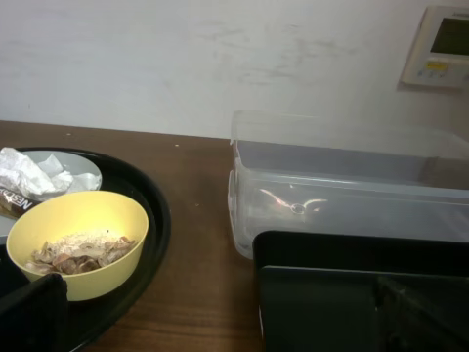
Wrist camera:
- Given the fingertips' 7.2 inches straight-line range, does the small yellow bowl at pixel 94,209 lie out of range? Return a boolean.
= true
- Relative to the round black tray at pixel 98,312, is the gripper on the right or the left in this photo?
= right
- Moving the gripper 10 inches ahead, are its fingertips left short of the round black tray at pixel 98,312? Return a boolean.
= false
- quick one: in the image, would the round black tray at pixel 98,312 go down or up to get to the small yellow bowl at pixel 94,209?
= up
